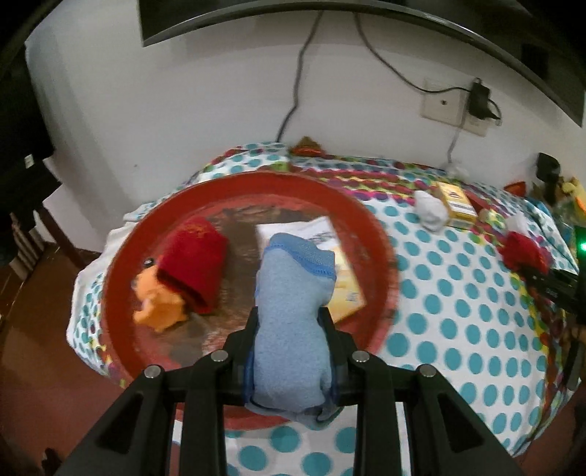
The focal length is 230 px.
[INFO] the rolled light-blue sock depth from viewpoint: 9.4 centimeters
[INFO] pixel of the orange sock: x=159, y=301
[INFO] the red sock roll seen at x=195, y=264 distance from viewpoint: 20.0 centimeters
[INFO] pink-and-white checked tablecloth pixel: Not found
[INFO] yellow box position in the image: x=346, y=289
